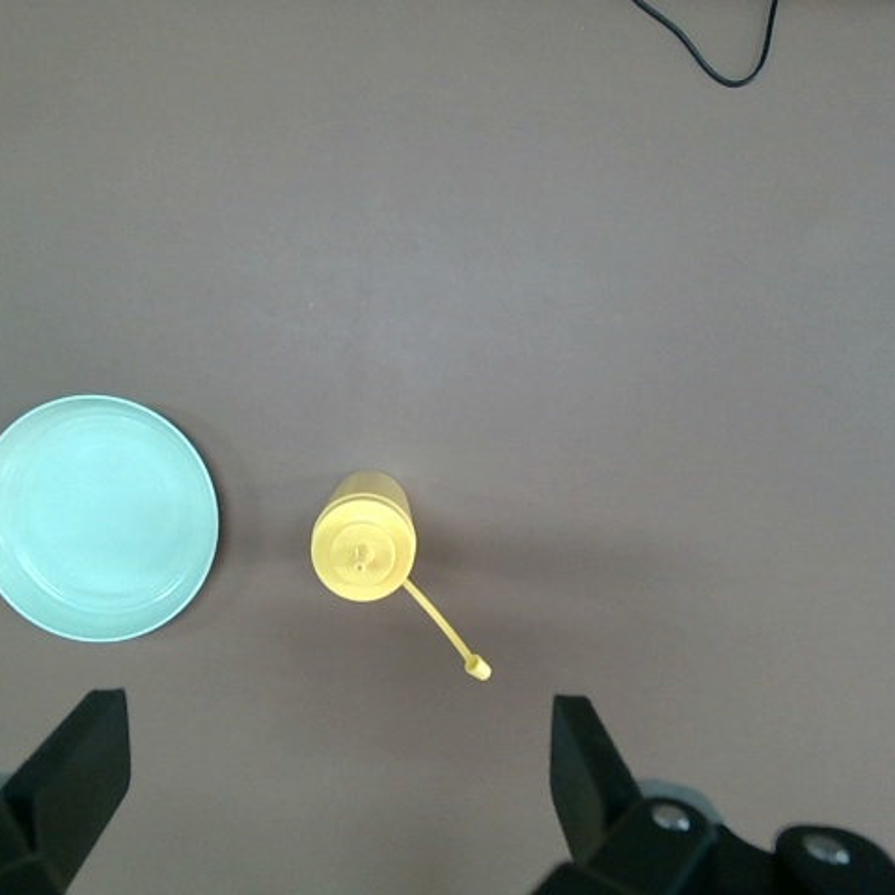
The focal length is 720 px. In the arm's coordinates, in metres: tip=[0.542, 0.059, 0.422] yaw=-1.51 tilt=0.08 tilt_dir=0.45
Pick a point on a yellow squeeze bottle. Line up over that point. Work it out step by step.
Yellow squeeze bottle: pixel (362, 539)
Where the gripper would land: (385, 534)
Gap right in the image ≈ -0.012 m
Gap up in the image ≈ -0.003 m
Image right, in the arm's axes = (cos(yaw), sin(yaw)) = (cos(-1.51), sin(-1.51)) = (0.061, -0.998)
Image up, in the arm's axes = (-sin(yaw), cos(yaw)) = (0.998, 0.061)
Move = gap right * image right + gap up * image up = -0.012 * (0.061, -0.998) + (-0.003) * (0.998, 0.061) = (-0.004, 0.012) m
New position = tip + move = (0.542, 0.059) + (-0.004, 0.012) = (0.538, 0.071) m
Length of the move = sqrt((-0.004)^2 + 0.012^2) = 0.013 m
Lined up to begin with (within 0.02 m)? 0.013 < 0.02, so yes
